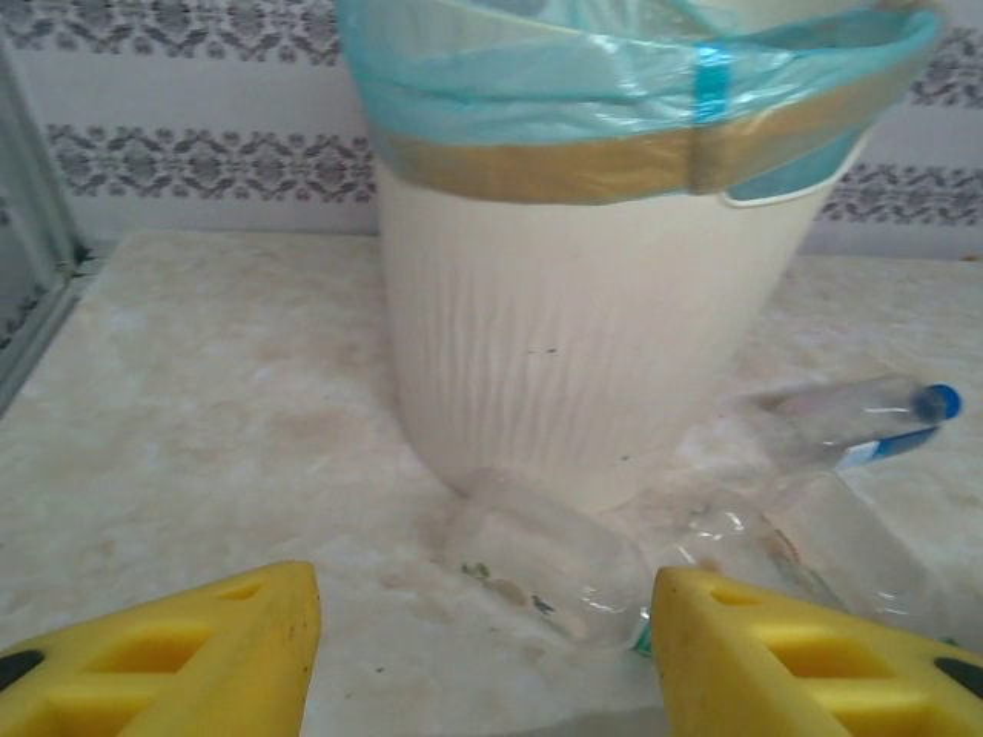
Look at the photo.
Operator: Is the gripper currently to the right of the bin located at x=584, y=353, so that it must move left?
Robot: No
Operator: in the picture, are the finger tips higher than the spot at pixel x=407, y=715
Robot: Yes
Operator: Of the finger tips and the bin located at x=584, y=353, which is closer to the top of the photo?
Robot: The bin located at x=584, y=353
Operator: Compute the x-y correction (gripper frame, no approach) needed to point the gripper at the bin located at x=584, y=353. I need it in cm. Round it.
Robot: 5 centimeters to the right, 5 centimeters down
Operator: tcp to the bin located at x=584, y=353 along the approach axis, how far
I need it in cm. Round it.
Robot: Around 19 centimeters
